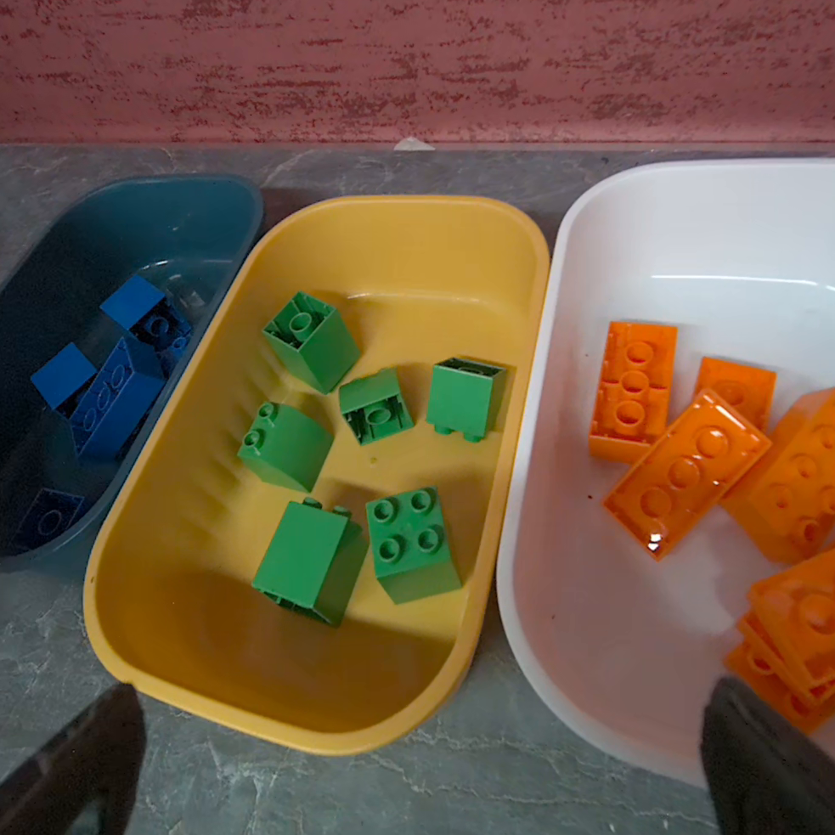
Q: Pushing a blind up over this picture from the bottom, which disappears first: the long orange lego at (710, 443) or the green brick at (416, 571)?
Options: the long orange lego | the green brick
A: the green brick
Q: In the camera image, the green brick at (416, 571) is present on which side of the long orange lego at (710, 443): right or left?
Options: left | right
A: left
